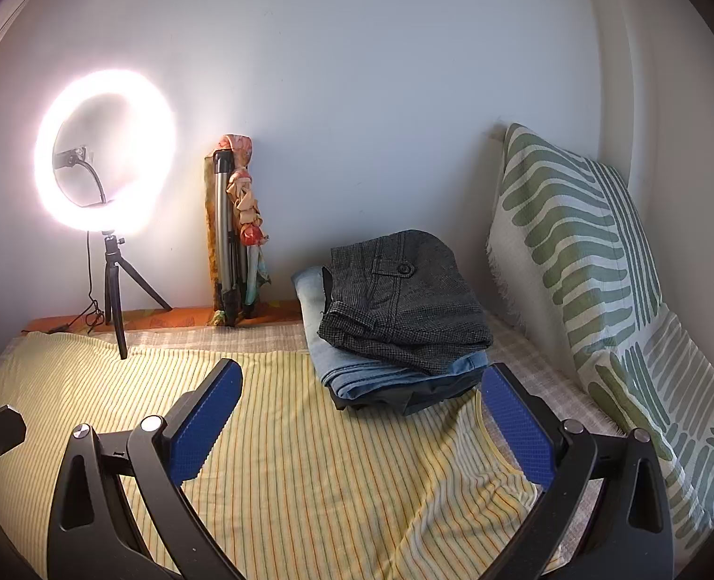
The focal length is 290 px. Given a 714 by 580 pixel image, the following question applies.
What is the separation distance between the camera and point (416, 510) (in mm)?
219

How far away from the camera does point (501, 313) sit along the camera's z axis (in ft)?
1.85

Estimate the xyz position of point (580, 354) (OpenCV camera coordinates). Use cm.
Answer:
(38.0, 11.2, 37.6)

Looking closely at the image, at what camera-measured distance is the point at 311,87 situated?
1.283ft

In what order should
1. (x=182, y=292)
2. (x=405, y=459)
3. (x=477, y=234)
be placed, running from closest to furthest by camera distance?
(x=405, y=459)
(x=182, y=292)
(x=477, y=234)

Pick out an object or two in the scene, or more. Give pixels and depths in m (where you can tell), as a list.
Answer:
- green-patterned pillow [579,257]: 0.405 m
- lit ring light [107,156]

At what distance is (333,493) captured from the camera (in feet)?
0.78

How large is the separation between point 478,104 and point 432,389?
54.5 centimetres

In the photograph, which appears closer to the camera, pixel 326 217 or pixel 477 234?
pixel 326 217

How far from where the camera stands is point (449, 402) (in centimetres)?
35.3

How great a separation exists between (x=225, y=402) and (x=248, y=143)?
427 millimetres

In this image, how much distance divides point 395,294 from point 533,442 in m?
0.34

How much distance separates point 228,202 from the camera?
1.320ft

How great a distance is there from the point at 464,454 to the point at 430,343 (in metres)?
0.14

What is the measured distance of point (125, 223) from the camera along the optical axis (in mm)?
399

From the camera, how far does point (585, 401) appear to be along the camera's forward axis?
0.34m

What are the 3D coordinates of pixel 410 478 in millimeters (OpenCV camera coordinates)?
(56, 197, 253)

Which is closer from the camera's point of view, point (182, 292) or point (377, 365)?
point (377, 365)
